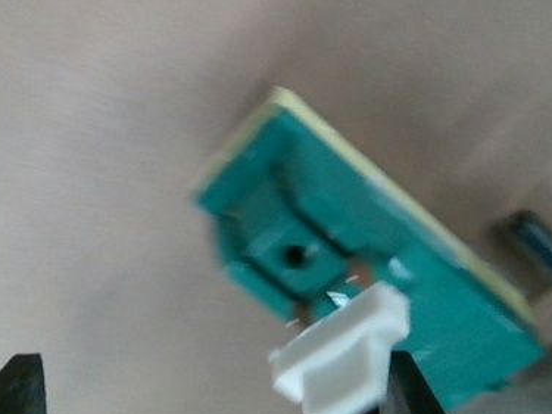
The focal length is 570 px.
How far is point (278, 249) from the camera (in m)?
0.16
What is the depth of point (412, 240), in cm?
17.3
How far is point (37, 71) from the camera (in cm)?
19.6
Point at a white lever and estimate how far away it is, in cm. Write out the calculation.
Location: (342, 372)
Edge pixels: (299, 404), (407, 297)
Span in pixels = √((407 − 299)² + (404 − 297)²) = 152 px
Actual span ≈ 4.0 cm
Depth = focal length × actual span / span in pixels = 570 × 4.0 / 152 = 15.0 cm
